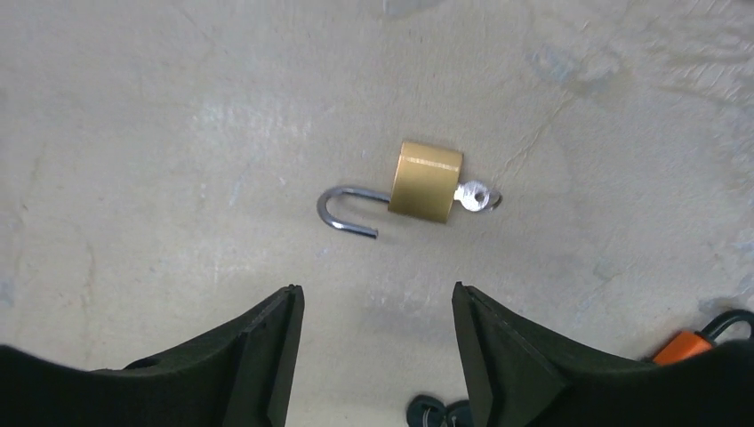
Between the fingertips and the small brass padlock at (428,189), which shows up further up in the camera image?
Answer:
The small brass padlock at (428,189).
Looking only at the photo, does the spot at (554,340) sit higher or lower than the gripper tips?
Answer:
Lower.
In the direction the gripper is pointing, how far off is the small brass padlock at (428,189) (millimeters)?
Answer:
About 60 millimetres.
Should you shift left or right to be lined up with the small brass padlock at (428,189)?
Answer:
right
